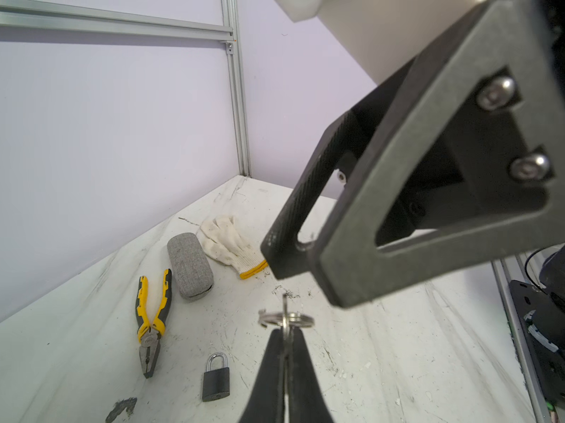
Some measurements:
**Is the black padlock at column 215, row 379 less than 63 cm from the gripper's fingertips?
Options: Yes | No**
Yes

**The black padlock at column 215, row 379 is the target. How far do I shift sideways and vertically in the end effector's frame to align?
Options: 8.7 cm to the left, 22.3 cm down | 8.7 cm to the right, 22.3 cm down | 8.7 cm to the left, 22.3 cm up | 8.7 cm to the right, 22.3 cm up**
8.7 cm to the left, 22.3 cm down

